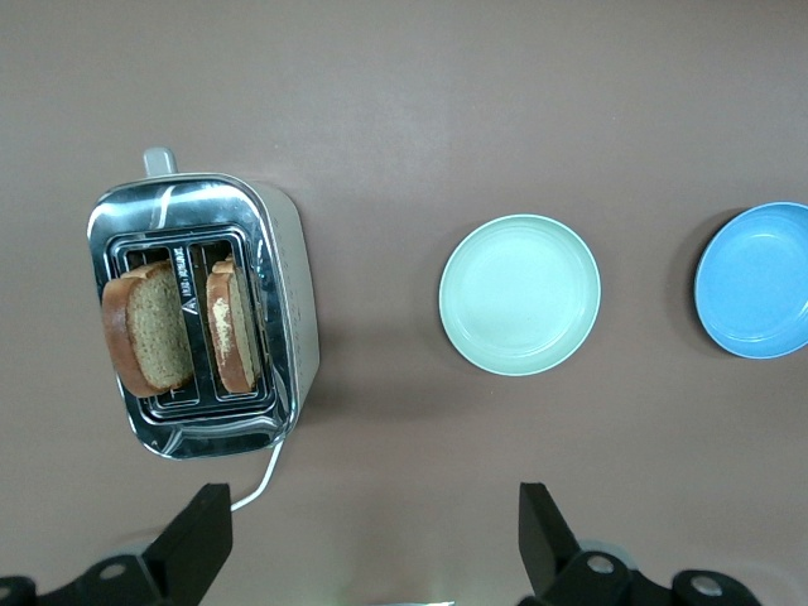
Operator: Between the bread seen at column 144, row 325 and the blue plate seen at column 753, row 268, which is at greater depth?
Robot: blue plate
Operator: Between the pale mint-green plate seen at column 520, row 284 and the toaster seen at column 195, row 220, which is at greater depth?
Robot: pale mint-green plate
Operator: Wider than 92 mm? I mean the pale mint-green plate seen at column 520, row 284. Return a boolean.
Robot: True
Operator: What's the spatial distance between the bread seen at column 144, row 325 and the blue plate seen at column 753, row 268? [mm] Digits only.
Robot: 690
